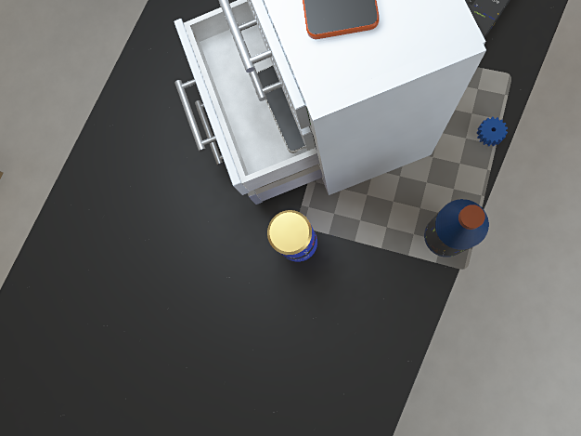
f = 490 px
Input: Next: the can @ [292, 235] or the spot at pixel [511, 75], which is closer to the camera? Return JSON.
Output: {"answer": "can @ [292, 235]"}
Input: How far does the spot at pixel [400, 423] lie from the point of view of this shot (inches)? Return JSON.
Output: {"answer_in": 55.9}
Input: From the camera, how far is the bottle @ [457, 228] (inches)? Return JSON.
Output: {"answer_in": 25.7}
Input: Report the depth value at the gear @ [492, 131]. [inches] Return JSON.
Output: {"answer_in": 31.7}
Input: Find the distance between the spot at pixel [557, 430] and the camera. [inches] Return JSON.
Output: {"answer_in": 53.8}
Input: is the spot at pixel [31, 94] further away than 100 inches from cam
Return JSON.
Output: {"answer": false}
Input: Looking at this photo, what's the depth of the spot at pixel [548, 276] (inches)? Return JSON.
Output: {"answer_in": 56.7}
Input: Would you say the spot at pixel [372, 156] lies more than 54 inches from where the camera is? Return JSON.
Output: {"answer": false}
